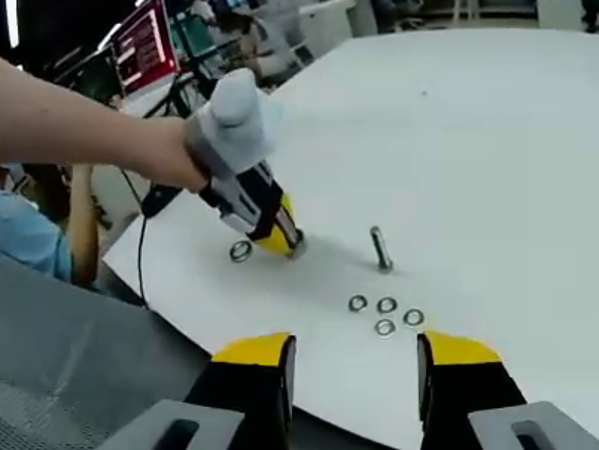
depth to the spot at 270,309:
34 cm.
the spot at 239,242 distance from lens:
45 cm.
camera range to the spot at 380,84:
68 cm.
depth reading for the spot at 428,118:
50 cm.
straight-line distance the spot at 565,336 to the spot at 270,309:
30 cm.
